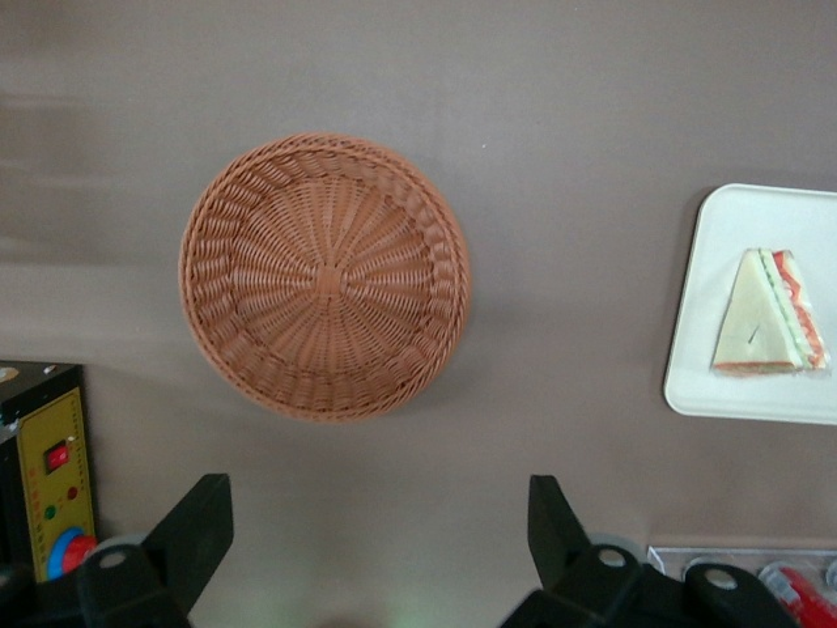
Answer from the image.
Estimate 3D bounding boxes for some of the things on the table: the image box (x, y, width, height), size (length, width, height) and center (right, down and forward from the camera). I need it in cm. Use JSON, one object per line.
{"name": "round wicker basket", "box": [180, 133, 291, 290], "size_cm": [28.2, 28.0, 5.8], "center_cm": [-9.3, -3.4, 53.6]}

